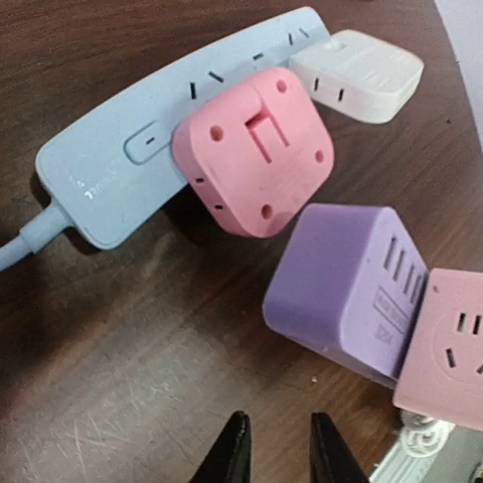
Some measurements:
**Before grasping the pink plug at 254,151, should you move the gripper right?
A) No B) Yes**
A)

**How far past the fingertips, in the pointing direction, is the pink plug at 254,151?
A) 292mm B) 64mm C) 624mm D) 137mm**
B)

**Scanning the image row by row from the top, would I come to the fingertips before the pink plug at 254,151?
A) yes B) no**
B)

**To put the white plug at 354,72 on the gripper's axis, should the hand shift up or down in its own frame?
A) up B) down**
A)

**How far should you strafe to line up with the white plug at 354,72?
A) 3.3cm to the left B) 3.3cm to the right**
B)

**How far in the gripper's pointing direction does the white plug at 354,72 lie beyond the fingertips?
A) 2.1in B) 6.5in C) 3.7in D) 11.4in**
C)

